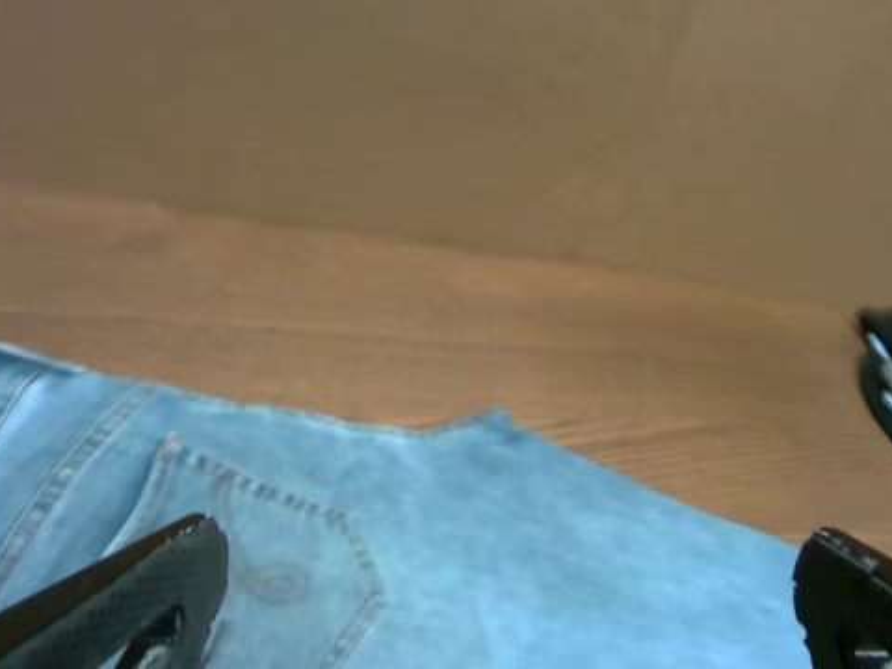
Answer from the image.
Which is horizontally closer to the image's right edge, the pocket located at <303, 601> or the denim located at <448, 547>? the denim
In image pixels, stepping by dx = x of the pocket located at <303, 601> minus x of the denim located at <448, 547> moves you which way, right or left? left
